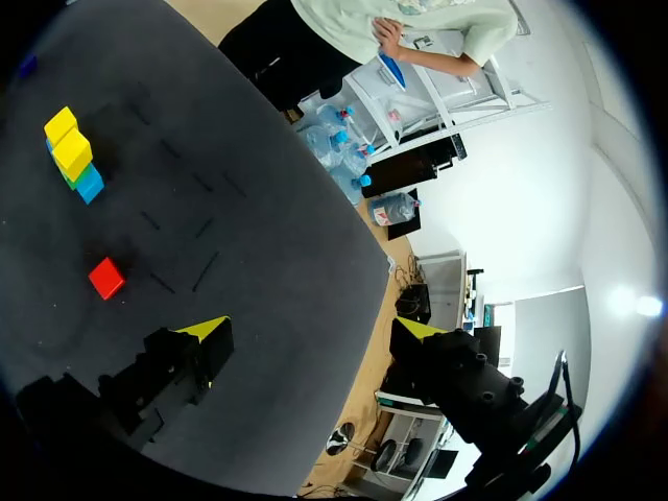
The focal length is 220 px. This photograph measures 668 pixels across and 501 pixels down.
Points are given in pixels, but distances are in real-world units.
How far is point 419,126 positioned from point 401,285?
1.522 metres

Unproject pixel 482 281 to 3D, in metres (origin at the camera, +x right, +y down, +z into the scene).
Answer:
(2.034, 0.477, 2.164)

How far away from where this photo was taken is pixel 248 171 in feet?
1.000

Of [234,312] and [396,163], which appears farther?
[396,163]

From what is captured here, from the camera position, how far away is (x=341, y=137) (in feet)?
3.392

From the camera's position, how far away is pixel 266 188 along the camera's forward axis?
0.326 metres

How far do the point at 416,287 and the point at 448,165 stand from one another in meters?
1.295

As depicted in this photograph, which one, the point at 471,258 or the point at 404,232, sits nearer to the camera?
the point at 404,232

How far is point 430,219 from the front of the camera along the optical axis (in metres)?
2.069

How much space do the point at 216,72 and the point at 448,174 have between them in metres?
1.947

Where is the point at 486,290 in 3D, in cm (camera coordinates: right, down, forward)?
(217.9, 62.1, 220.9)

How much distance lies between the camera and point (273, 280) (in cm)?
31.2

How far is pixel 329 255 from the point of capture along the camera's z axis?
1.321 ft

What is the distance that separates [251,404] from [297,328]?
0.471 feet

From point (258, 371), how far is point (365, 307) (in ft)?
0.909

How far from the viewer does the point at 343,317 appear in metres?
0.406

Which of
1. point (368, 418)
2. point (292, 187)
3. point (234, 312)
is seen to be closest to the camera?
point (234, 312)

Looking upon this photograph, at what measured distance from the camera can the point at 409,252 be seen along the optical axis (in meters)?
2.391

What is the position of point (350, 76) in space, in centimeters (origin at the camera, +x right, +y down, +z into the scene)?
(18.8, -100.5, 104.7)

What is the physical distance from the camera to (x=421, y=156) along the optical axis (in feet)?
4.594

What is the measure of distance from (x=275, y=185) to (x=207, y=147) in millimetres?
124

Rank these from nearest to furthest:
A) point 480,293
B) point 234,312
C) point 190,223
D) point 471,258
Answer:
point 190,223 < point 234,312 < point 471,258 < point 480,293

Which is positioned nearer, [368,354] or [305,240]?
[305,240]
